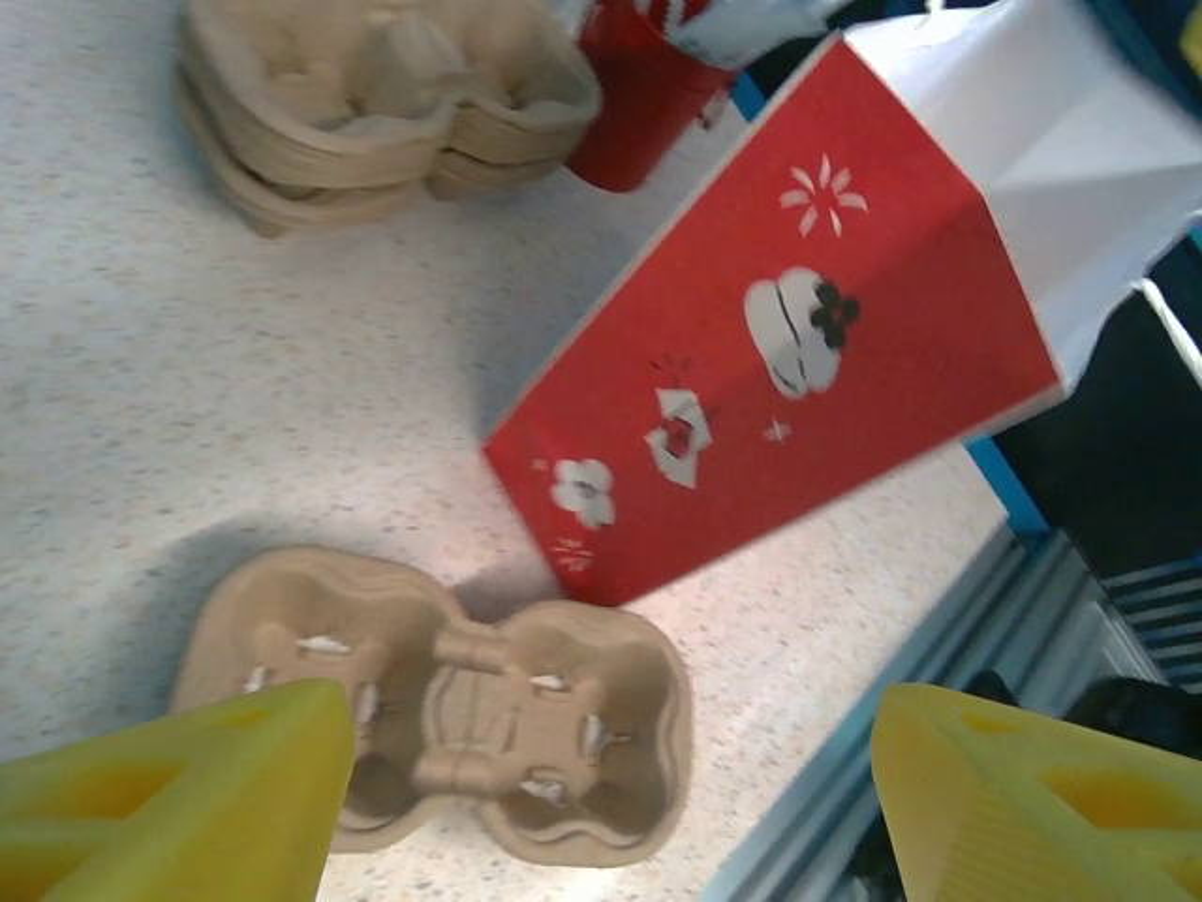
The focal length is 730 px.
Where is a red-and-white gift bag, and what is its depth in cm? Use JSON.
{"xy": [898, 271], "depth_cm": 20.3}
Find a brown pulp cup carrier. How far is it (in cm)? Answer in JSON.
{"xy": [549, 718], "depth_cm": 34.7}
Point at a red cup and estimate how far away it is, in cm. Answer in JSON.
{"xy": [658, 89], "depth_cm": 44.9}
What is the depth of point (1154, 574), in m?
0.62
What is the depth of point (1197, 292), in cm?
53.5
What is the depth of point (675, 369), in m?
0.27
